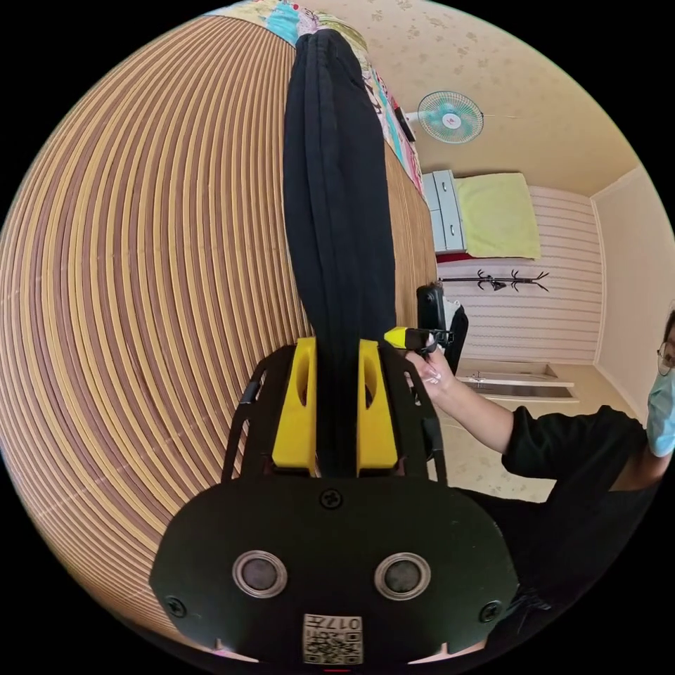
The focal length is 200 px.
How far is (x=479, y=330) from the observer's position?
2581mm

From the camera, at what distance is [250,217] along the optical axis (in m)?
0.156

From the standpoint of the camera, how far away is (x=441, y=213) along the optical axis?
1.844 m

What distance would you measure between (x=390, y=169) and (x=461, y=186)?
7.820ft

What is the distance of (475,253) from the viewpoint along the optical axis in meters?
1.967

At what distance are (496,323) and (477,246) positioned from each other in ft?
3.953

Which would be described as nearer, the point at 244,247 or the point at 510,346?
the point at 244,247

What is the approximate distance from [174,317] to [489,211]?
2966 mm

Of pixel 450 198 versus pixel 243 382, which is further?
pixel 450 198

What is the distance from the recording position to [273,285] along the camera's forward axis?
18.9 centimetres

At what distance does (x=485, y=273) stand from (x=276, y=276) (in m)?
2.949

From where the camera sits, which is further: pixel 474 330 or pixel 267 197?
pixel 474 330

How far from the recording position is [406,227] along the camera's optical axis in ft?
1.812

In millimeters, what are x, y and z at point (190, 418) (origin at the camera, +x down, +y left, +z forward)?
(56, 116, 121)

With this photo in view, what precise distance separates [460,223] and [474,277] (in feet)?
2.552

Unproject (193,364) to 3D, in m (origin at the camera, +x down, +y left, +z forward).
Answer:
(0.015, 0.111, 0.125)

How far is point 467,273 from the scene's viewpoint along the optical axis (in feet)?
7.447

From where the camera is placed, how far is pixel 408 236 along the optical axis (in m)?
0.576

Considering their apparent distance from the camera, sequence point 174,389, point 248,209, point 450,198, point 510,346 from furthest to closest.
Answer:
point 510,346 → point 450,198 → point 248,209 → point 174,389

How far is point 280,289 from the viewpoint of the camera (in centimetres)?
19.7

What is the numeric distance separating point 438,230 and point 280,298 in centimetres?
247.2

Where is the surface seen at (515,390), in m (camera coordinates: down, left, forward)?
(0.549, -2.112, 1.806)

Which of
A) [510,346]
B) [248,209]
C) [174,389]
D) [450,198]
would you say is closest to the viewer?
[174,389]
